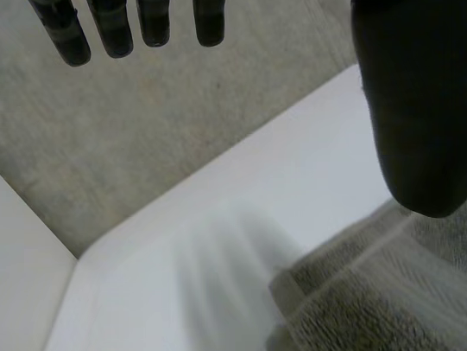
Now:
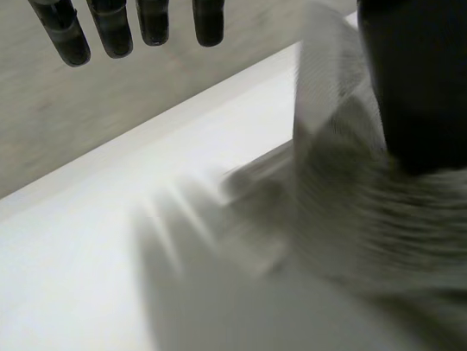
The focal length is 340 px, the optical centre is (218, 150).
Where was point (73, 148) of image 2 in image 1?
[246, 124]
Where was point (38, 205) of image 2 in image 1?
[247, 176]
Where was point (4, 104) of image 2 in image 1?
[185, 85]
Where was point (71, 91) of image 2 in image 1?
[242, 67]
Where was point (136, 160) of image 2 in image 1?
[343, 123]
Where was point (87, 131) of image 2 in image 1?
[258, 107]
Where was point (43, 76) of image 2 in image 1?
[217, 55]
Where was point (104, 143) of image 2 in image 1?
[274, 118]
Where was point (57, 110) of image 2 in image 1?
[230, 87]
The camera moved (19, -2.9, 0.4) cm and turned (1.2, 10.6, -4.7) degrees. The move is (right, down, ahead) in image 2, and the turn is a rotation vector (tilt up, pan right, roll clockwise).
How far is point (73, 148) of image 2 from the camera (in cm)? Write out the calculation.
Match in image 1: (246, 124)
Lens distortion: small
Without the rotation = (246, 124) rotated by (-1.2, -10.6, 4.7) degrees = (185, 131)
Shift in x = 185 - 73 = 112 px
Pixels from centre = 185 - 218 = -33 px
Depth = (focal length * move right - pixels from centre * move ahead) / shift = (340 * 19 - (-33) * 0.4) / 112 = (6460 - (-13.2)) / 112 = 6473.2 / 112 = 57.8 cm
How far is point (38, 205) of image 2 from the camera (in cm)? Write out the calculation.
Match in image 1: (247, 176)
Lens distortion: small
Without the rotation = (247, 176) rotated by (-1.2, -10.6, 4.7) degrees = (181, 183)
Shift in x = 181 - 38 = 143 px
Pixels from centre = 181 - 218 = -37 px
Depth = (focal length * move right - pixels from centre * move ahead) / shift = (340 * 19 - (-37) * 0.4) / 143 = (6460 - (-14.8)) / 143 = 6474.8 / 143 = 45.3 cm
